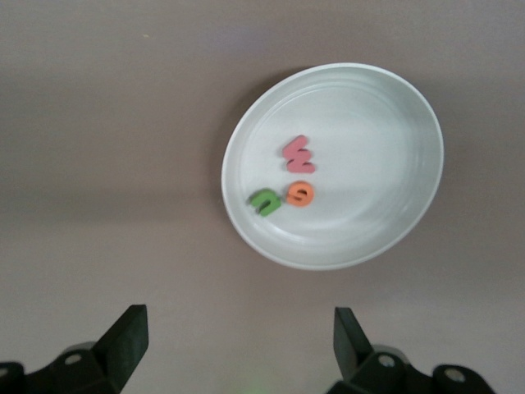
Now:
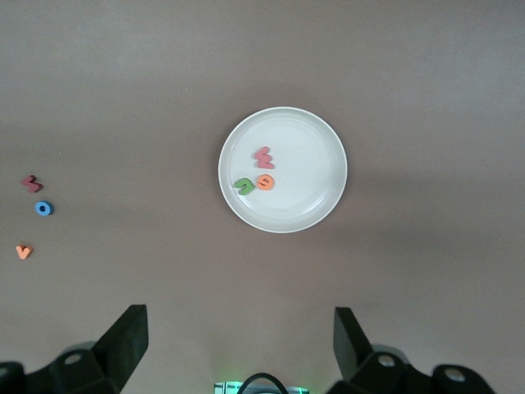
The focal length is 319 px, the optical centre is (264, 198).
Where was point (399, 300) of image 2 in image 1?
[476, 332]
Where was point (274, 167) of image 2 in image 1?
[316, 169]
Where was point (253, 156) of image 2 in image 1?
[281, 152]
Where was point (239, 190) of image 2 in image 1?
[256, 208]
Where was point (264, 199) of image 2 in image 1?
[297, 219]
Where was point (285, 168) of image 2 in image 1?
[335, 170]
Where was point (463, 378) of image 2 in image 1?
on the gripper
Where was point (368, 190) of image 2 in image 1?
[462, 196]
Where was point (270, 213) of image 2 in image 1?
[306, 238]
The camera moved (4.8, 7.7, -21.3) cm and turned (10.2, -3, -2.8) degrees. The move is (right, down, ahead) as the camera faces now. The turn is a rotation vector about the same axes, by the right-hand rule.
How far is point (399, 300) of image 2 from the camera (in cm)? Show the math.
Match in image 1: (476, 332)
Lens distortion: small
With the camera's turn undone = (476, 332) rotated by (-10.2, 3, 2.8) degrees = (516, 425)
Disparity in y = 425 - 300 = 125 px
Pixels from centre = 425 - 198 = 227 px
Depth = (focal length * move down - pixels from centre * move ahead) / disparity = (319 * 7.7 - 227 * (-21.3)) / 125 = (2456.3 - (-4835.1)) / 125 = 7291.4 / 125 = 58.3 cm
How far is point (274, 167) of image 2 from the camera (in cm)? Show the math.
Match in image 1: (316, 169)
Lens distortion: small
With the camera's turn undone = (316, 169) rotated by (-10.2, 3, 2.8) degrees = (333, 229)
Disparity in y = 229 - 167 = 62 px
Pixels from centre = 229 - 198 = 31 px
Depth = (focal length * move down - pixels from centre * move ahead) / disparity = (319 * 7.7 - 31 * (-21.3)) / 62 = (2456.3 - (-660.3)) / 62 = 3116.6 / 62 = 50.3 cm
